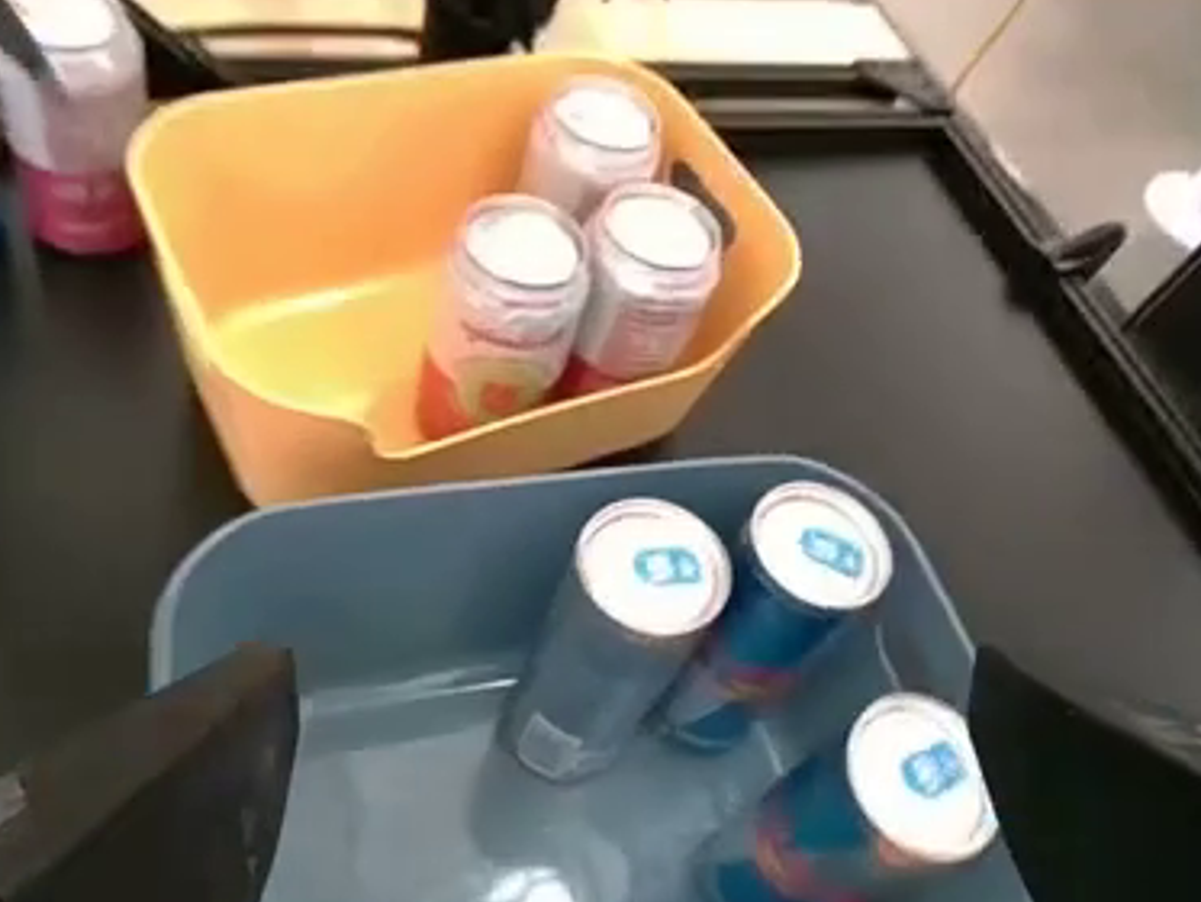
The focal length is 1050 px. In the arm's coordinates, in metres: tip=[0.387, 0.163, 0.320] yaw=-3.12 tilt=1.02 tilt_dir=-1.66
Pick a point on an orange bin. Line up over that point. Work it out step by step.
Orange bin: pixel (307, 182)
Spot straight below the gripper: below the picture
Gap right in the picture: about -0.082 m
Gap up in the picture: about 0.381 m
Picture right, in the arm's axes = (cos(yaw), sin(yaw)) = (cos(-3.12), sin(-3.12)) = (-1.000, -0.022)
Picture up, in the arm's axes = (-sin(yaw), cos(yaw)) = (0.022, -1.000)
Move = gap right * picture right + gap up * picture up = -0.082 * (-1.000, -0.022) + 0.381 * (0.022, -1.000) = (0.090, -0.379) m
Target = tip + move = (0.387, 0.163) + (0.090, -0.379) = (0.477, -0.216) m
Length of the move = sqrt(0.090^2 + (-0.379)^2) = 0.390 m
Lined up before moving (within 0.02 m)? 0.390 >= 0.02, so no
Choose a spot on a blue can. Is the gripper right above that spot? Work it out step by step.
Blue can: pixel (874, 816)
Spot straight below the gripper: below the picture
Gap right in the picture: about 0.125 m
Gap up in the picture: about 0.065 m
Picture right, in the arm's axes = (cos(yaw), sin(yaw)) = (cos(-3.12), sin(-3.12)) = (-1.000, -0.022)
Picture up, in the arm's axes = (-sin(yaw), cos(yaw)) = (0.022, -1.000)
Move = gap right * picture right + gap up * picture up = 0.125 * (-1.000, -0.022) + 0.065 * (0.022, -1.000) = (-0.124, -0.068) m
Target = tip + move = (0.387, 0.163) + (-0.124, -0.068) = (0.263, 0.095) m
Length of the move = sqrt((-0.124)^2 + (-0.068)^2) = 0.141 m
Lined up (within 0.02 m)? 0.141 >= 0.02, so no
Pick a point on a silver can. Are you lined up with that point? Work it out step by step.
Silver can: pixel (594, 149)
Spot straight below the gripper: below the picture
Gap right in the picture: about 0.050 m
Gap up in the picture: about 0.377 m
Picture right, in the arm's axes = (cos(yaw), sin(yaw)) = (cos(-3.12), sin(-3.12)) = (-1.000, -0.022)
Picture up, in the arm's axes = (-sin(yaw), cos(yaw)) = (0.022, -1.000)
Move = gap right * picture right + gap up * picture up = 0.050 * (-1.000, -0.022) + 0.377 * (0.022, -1.000) = (-0.042, -0.378) m
Target = tip + move = (0.387, 0.163) + (-0.042, -0.378) = (0.345, -0.215) m
Length of the move = sqrt((-0.042)^2 + (-0.378)^2) = 0.380 m
Lined up (within 0.02 m)? 0.380 >= 0.02, so no
